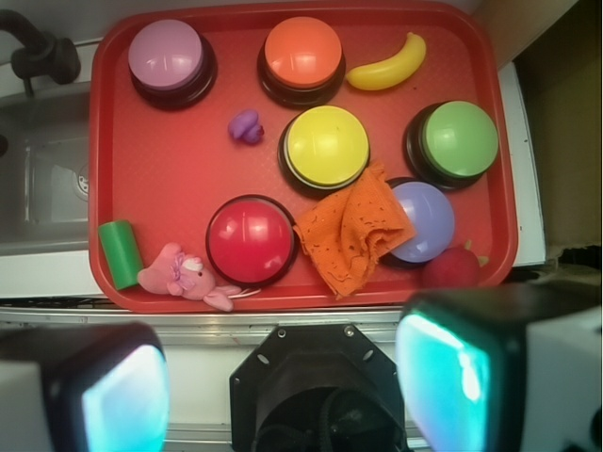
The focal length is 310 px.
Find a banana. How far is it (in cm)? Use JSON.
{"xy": [386, 68], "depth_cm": 28.9}
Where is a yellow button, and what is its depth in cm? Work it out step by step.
Location: (327, 146)
Edges: (295, 178), (356, 118)
Apparent span = √((356 - 295)² + (178 - 118)²) = 86 px
Actual span ≈ 7.5 cm
Depth = focal length · actual span / apparent span = 310 · 7.5 / 86 = 27.0 cm
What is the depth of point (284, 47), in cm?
27.8
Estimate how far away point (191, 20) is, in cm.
30.6
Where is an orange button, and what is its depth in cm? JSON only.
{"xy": [302, 54], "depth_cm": 27.7}
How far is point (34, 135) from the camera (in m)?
0.308
